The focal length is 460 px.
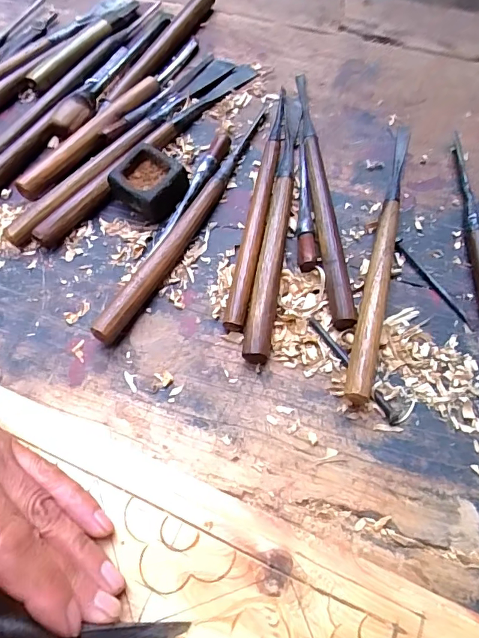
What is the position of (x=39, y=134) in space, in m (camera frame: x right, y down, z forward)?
(-0.176, -0.163, 0.405)

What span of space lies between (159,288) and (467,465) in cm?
23.6

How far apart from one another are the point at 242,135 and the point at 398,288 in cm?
19.0

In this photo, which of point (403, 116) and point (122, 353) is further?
point (403, 116)

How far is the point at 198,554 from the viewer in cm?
23.9

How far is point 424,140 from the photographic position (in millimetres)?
387

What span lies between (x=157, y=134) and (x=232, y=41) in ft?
0.480

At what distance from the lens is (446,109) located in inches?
15.86

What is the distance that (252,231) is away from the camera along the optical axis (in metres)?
0.349

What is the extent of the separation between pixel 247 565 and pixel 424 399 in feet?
0.495

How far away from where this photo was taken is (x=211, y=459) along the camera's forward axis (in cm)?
28.9

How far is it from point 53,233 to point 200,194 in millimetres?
119

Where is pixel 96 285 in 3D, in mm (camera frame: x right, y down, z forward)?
(-108, -26, 349)

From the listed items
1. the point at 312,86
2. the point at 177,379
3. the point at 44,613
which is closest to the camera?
the point at 44,613

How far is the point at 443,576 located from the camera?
256mm

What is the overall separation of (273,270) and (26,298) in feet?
0.615

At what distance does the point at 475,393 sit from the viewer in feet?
0.979

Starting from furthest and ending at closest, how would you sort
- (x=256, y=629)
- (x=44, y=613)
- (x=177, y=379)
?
(x=177, y=379) > (x=256, y=629) > (x=44, y=613)

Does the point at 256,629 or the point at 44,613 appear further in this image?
the point at 256,629

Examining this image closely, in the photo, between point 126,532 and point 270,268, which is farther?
point 270,268

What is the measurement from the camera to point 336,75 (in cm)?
42.8

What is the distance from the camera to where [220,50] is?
0.453 meters

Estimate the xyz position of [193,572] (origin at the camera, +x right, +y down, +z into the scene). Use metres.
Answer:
(-0.023, 0.130, 0.235)
